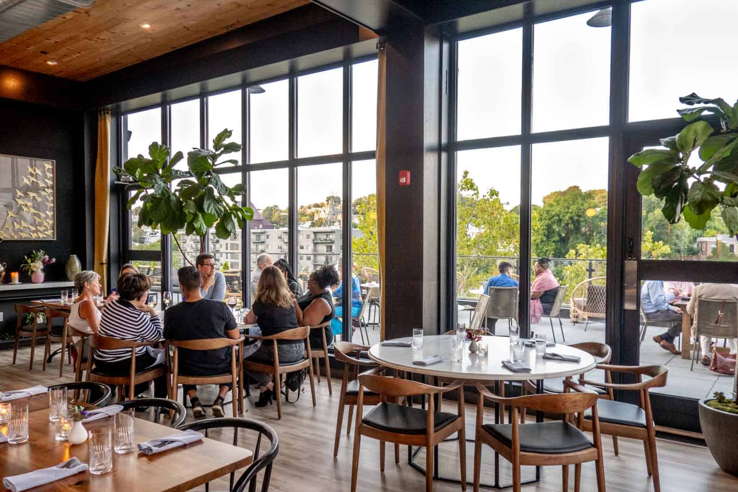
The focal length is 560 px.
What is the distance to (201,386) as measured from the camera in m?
5.73

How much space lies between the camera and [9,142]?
8046 millimetres

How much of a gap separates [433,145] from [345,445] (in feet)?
9.49

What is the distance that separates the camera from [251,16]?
6227mm

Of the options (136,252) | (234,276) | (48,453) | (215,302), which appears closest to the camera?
(48,453)

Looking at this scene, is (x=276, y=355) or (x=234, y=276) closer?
(x=276, y=355)

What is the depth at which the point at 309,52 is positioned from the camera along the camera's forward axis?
19.8ft

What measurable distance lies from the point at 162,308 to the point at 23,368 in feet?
5.85

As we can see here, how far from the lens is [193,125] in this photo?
25.5 feet

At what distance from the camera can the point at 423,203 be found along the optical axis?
5265mm

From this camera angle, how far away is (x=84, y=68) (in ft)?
25.9

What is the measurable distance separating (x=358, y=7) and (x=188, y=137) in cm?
395

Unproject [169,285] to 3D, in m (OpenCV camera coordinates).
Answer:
(-2.97, 0.59, 8.15)

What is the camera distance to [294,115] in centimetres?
675

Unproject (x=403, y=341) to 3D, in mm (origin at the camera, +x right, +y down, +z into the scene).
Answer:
(256, 715, 4145)

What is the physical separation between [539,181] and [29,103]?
24.5 ft

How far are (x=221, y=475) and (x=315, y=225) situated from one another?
485 cm

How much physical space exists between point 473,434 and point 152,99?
6.37m

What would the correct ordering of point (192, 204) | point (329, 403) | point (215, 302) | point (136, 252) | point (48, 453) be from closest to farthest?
point (48, 453)
point (215, 302)
point (329, 403)
point (192, 204)
point (136, 252)

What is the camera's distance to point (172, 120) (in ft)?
26.4

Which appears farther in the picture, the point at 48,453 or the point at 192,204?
the point at 192,204

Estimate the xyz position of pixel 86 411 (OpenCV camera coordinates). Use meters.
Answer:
(-1.28, 0.75, 2.45)
